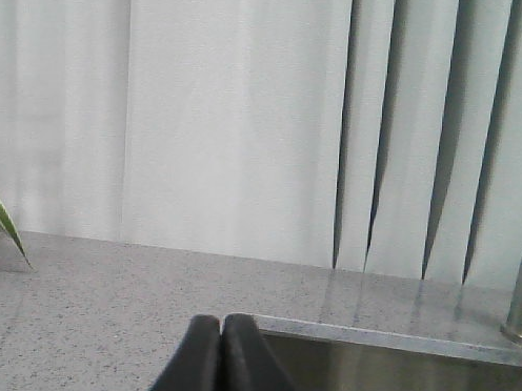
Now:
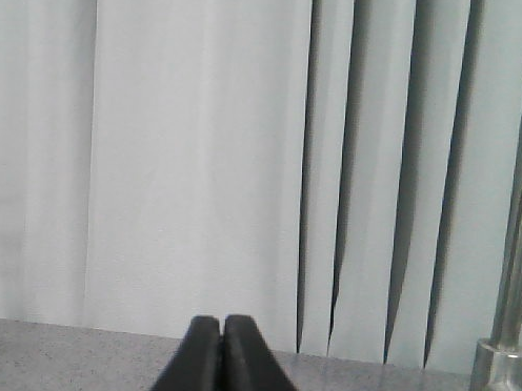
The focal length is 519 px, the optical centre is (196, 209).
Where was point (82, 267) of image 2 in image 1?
[120, 182]
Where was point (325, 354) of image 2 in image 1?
[362, 269]
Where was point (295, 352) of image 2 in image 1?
[331, 267]
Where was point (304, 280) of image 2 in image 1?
[343, 195]
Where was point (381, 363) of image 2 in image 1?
[419, 278]
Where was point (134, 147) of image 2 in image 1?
[172, 59]
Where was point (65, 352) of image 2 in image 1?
[106, 260]
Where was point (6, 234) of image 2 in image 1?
[45, 150]
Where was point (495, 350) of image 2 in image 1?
out of view
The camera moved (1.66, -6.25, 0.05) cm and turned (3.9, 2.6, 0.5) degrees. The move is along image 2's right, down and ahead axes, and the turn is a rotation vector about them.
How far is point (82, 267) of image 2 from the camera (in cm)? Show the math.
Match in image 1: (120, 182)
Lens distortion: small
With the camera's turn undone = (120, 182) rotated by (-3.9, -2.6, -0.5) degrees = (96, 218)
Shift in y = 218 - 267 = -49 px
Pixels from centre = 218 - 209 = 9 px
Depth = (focal length * move down - pixels from centre * move ahead) / shift = (519 * (-6.25) - 9 * 0.05) / (-49) = (-3243.75 - 0.45) / (-49) = -3244.2 / (-49) = 66.2 cm
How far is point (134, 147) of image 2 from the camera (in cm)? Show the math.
Match in image 1: (172, 59)
Lens distortion: small
With the camera's turn undone = (172, 59) rotated by (-3.9, -2.6, -0.5) degrees = (148, 97)
Shift in y = 97 - 147 = -50 px
Pixels from centre = 97 - 209 = -112 px
Depth = (focal length * move down - pixels from centre * move ahead) / shift = (519 * (-6.25) - (-112) * 0.05) / (-50) = (-3243.75 - (-5.6)) / (-50) = -3238.15 / (-50) = 64.8 cm
